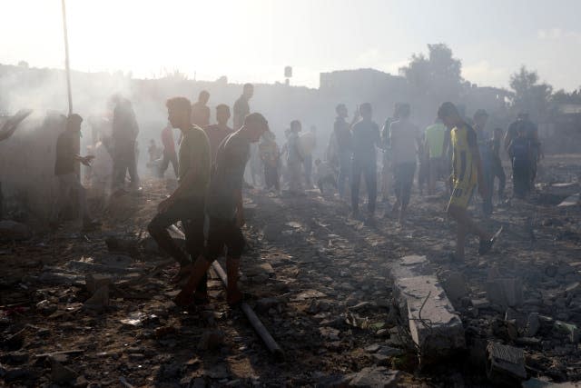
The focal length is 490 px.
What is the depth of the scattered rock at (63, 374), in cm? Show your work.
Edge pixels: (50, 374), (76, 374)
Physical span ≈ 16.4 cm
Span in the image = 76 - 50 = 26 px
Distance = focal length * physical span / span in the image = 490 * 16.4 / 26 = 309.1 cm
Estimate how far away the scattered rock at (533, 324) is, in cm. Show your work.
Edge pixels: (534, 312), (530, 336)
Physical span ≈ 19.0 cm
Span in the image = sqrt((534 - 530)^2 + (336 - 312)^2) = 24 px
Distance = focal length * physical span / span in the image = 490 * 19.0 / 24 = 387.9 cm
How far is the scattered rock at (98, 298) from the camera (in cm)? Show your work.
Edge pixels: (107, 286), (89, 311)
Physical span ≈ 27.9 cm
Span in the image = sqrt((107 - 89)^2 + (311 - 286)^2) = 31 px
Distance = focal length * physical span / span in the image = 490 * 27.9 / 31 = 441.0 cm
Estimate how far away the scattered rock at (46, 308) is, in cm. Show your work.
Edge pixels: (36, 306), (57, 306)
Physical span ≈ 18.9 cm
Span in the image = 57 - 36 = 21 px
Distance = focal length * physical span / span in the image = 490 * 18.9 / 21 = 441.0 cm
